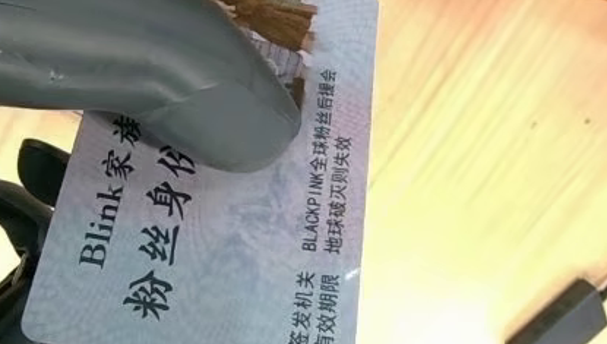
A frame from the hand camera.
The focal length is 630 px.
How far from the camera would you say point (480, 311) is?
396 millimetres
Would you say point (572, 68) sits under 800 millimetres away from the camera? True or false?
true
Looking at this photo, would you say point (439, 85) is nearer to the camera than point (506, 318)? True or false?
true
